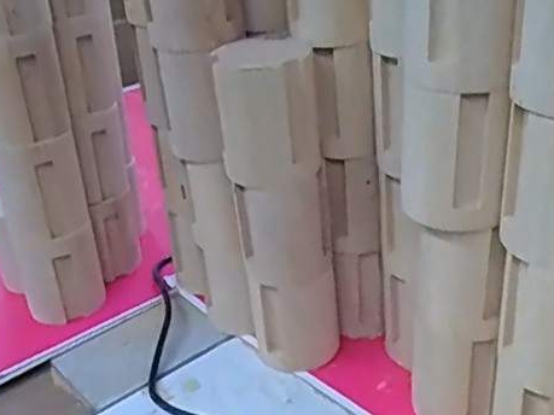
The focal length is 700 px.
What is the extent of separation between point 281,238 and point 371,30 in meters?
0.186

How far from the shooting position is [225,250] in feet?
2.185

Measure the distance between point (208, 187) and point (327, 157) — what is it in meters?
0.113

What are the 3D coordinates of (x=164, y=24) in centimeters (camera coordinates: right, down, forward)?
(-9.2, -15.0, 57.5)

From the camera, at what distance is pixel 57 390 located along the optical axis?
0.681 metres

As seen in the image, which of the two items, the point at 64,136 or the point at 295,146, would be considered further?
the point at 64,136

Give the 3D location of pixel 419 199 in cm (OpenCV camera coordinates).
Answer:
(10.0, -0.6, 48.6)

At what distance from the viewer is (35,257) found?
28.60 inches

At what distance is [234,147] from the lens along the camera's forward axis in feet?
1.866

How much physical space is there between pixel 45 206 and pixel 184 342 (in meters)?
0.198

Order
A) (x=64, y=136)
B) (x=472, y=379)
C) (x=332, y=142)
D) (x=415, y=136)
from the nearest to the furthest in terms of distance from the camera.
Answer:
(x=415, y=136)
(x=472, y=379)
(x=332, y=142)
(x=64, y=136)

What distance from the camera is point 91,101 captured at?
2.463 ft

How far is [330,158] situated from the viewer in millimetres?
602

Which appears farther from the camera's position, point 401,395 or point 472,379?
point 401,395

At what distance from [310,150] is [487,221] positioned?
157mm

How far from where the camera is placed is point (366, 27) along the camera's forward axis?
1.803ft

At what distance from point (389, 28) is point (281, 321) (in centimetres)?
27.9

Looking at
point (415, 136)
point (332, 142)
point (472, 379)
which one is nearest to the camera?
point (415, 136)

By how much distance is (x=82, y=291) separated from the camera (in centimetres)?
74.9

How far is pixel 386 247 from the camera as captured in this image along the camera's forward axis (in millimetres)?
619

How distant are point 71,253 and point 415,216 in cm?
37.6

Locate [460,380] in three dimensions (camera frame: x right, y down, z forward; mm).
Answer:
(145, 137, 546)

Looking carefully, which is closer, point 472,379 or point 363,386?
point 472,379
